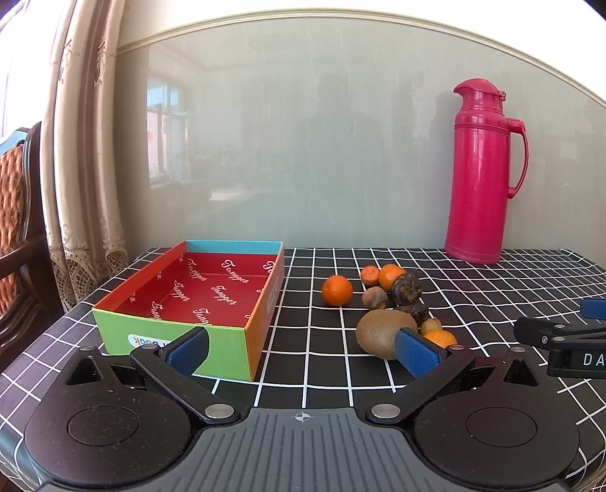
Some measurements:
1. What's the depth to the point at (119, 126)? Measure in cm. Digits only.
55.2
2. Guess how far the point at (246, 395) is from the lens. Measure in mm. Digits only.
218
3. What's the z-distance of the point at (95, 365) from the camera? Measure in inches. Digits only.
2.7
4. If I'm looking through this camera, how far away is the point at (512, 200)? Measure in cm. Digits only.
57.1
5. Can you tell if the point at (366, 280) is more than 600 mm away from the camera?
no
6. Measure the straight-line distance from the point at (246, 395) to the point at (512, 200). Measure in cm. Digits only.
73.8
